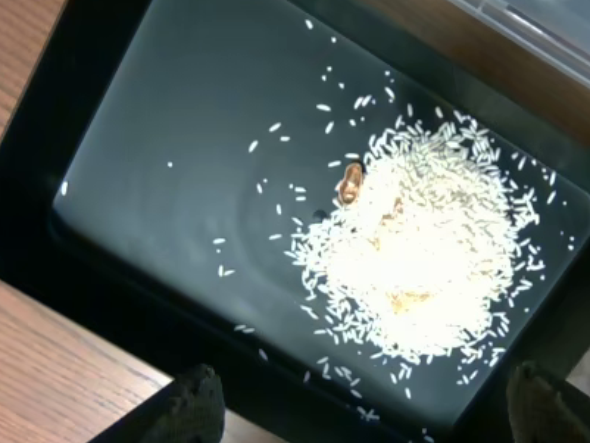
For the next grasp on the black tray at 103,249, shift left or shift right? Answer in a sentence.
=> Relative to the gripper, the black tray at 103,249 is on the left.
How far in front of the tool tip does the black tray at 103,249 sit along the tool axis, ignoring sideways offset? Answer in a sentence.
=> To be level with the black tray at 103,249, the gripper must still advance 15.0 centimeters.
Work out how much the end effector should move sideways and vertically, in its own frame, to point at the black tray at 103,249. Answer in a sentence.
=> To center the black tray at 103,249 on the tool axis, the gripper moves 13.7 centimeters to the left and 5.3 centimeters down.
